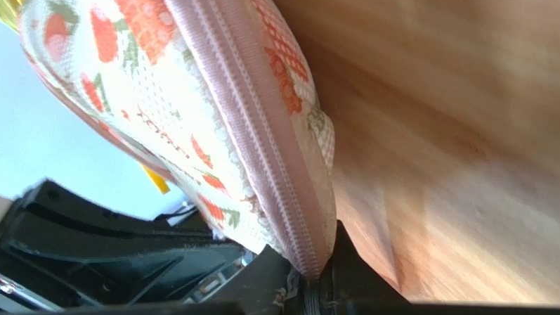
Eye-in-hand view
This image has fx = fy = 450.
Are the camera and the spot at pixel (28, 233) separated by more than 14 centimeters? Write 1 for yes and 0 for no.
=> 1
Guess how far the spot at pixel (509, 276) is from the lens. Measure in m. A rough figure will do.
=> Roughly 0.13 meters.
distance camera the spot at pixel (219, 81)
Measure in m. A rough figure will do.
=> Around 0.09 meters.
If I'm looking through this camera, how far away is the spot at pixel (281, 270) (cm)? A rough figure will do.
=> Approximately 9 centimeters.
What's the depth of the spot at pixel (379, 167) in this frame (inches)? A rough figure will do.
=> The spot at pixel (379, 167) sits about 6 inches away.
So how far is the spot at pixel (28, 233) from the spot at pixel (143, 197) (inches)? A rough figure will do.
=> That's roughly 22 inches.
